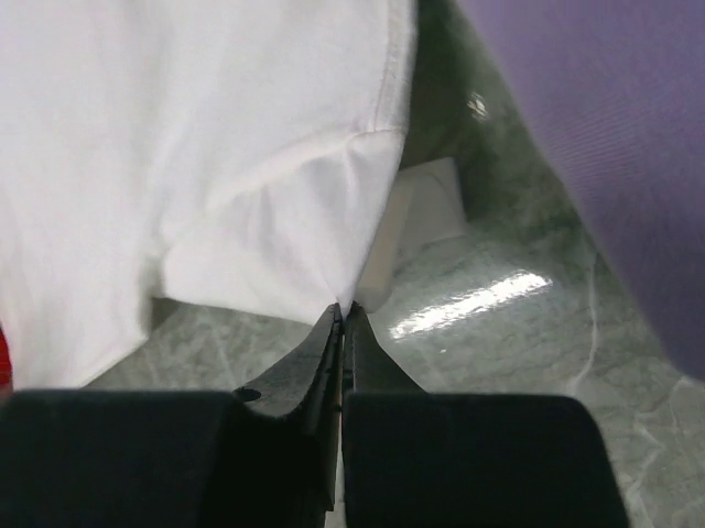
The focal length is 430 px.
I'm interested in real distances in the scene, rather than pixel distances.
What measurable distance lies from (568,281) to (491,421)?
143mm

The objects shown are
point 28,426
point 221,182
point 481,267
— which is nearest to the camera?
point 28,426

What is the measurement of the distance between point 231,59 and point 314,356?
0.533 ft

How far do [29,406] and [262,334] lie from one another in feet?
0.776

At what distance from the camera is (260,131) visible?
203 mm

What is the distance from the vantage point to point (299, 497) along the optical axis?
0.204 ft

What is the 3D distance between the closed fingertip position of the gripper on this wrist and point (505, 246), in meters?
0.068

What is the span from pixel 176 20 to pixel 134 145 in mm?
84

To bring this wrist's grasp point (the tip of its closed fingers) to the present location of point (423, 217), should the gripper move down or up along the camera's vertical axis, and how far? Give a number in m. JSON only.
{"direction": "up", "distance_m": 0.037}

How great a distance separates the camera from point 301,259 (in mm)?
195

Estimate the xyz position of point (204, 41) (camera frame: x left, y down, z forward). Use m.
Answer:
(0.075, -0.106, 0.207)

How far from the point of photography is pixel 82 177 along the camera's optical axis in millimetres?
309

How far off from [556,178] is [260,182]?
0.438 ft

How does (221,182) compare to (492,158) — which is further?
(221,182)

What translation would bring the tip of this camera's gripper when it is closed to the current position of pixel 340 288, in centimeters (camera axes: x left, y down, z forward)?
(0.3, -0.8, 2.5)

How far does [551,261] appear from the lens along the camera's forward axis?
0.160 meters

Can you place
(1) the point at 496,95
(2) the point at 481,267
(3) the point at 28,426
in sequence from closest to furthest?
(3) the point at 28,426 < (1) the point at 496,95 < (2) the point at 481,267

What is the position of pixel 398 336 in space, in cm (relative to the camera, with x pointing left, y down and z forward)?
(-1.8, 3.6, 20.9)

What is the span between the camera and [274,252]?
0.685 ft

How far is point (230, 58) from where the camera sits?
0.200 metres

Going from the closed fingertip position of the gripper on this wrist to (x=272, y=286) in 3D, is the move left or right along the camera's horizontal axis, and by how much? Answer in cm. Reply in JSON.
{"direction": "left", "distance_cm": 3.8}

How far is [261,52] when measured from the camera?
0.622 ft

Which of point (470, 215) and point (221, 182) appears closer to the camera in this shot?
point (470, 215)

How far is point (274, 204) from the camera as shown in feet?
0.680

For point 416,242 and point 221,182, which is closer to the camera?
point 416,242

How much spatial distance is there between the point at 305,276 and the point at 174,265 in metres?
0.121

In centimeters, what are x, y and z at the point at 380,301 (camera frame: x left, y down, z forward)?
(-0.9, 1.9, 20.7)
